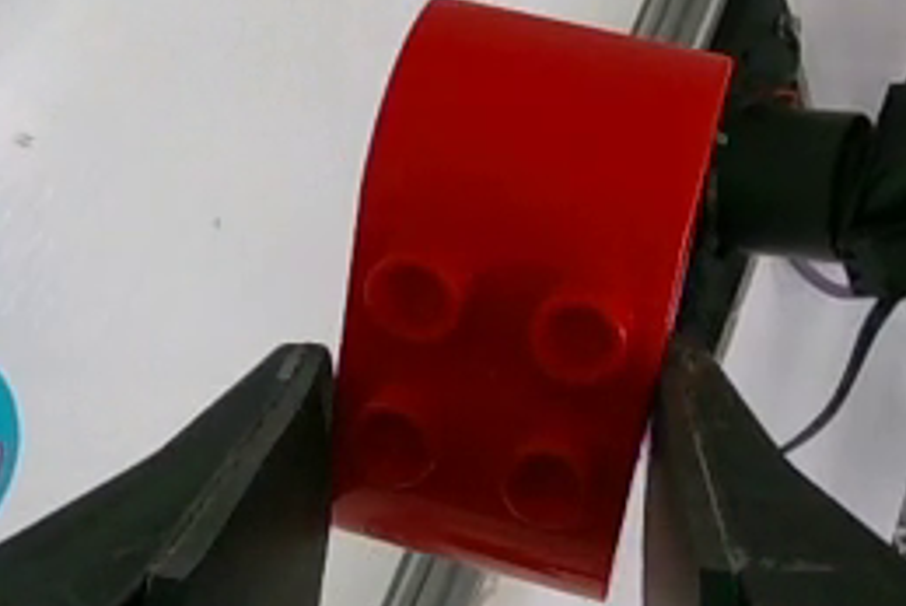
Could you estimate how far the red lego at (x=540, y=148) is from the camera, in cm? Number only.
13.1
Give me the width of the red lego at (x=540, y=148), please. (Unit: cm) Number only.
3.1
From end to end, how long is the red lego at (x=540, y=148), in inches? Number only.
2.2
